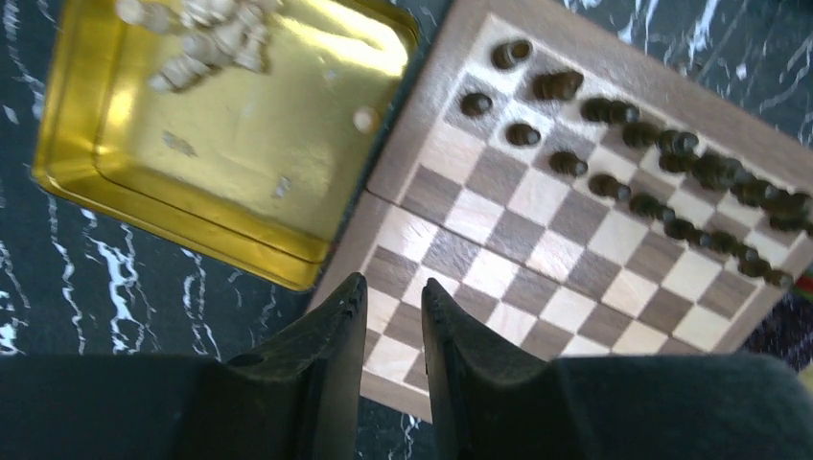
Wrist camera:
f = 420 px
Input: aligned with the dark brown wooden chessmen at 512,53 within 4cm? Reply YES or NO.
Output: NO
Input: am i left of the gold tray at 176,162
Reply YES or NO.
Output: NO
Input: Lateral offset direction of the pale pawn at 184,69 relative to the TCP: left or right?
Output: left
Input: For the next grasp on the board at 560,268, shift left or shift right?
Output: right
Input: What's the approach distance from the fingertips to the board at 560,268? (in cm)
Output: 8
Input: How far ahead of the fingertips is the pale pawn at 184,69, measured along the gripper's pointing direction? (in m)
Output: 0.15
